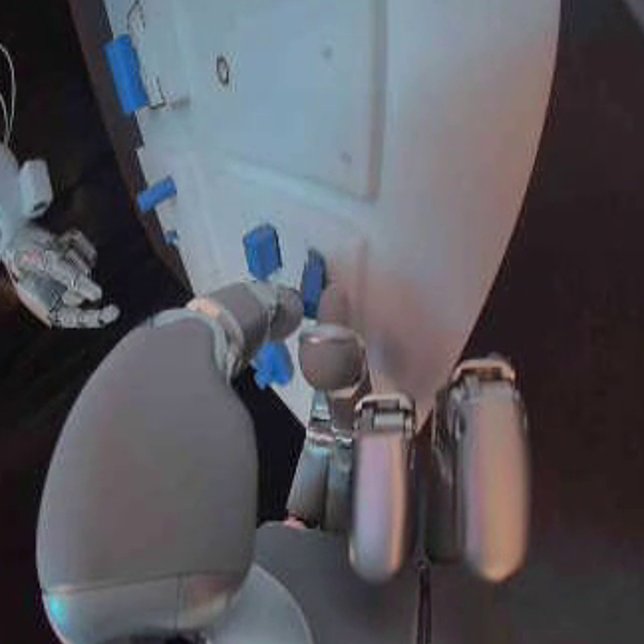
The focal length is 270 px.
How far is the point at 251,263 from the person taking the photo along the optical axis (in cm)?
14.8

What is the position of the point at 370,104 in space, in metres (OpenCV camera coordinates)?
(0.018, -0.057, 0.080)

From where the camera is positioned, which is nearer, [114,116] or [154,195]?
[154,195]

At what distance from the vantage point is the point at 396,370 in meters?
0.137

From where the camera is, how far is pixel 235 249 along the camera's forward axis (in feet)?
0.657

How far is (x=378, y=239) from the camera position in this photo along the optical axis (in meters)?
0.110

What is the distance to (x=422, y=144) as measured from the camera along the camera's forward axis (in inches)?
3.16

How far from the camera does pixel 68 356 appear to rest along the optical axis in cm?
61.4

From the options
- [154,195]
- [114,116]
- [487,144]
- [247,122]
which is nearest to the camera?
[487,144]

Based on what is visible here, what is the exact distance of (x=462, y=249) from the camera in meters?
0.088

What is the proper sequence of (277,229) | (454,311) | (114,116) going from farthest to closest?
(114,116) → (277,229) → (454,311)

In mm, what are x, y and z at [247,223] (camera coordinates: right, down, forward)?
(-47, -52, 168)

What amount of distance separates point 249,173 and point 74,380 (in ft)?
2.955

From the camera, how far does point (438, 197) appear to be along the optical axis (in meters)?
0.086

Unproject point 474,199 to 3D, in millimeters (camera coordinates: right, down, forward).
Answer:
(49, -32, 78)

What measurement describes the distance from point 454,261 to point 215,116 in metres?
0.142

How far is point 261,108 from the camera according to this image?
0.363ft

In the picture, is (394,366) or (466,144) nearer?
(466,144)

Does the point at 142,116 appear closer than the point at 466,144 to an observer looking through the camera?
No

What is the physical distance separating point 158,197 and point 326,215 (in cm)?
17.4

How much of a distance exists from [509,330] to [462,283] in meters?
0.022

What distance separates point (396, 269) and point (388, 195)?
25mm

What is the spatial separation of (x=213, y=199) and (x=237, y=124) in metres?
0.069
